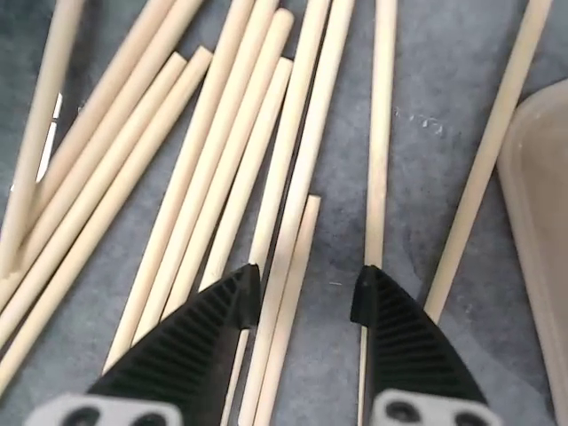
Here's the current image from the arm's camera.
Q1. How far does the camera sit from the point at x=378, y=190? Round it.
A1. Close to 12 centimeters.

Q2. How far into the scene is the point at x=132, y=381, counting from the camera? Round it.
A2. Roughly 8 centimeters.

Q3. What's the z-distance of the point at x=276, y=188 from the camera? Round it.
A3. The depth is 12 centimeters.

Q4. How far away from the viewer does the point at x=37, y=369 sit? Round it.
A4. 14 centimeters.

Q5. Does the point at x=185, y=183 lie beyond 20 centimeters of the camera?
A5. no

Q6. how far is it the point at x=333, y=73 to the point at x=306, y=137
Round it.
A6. Best guess: 2 centimeters.

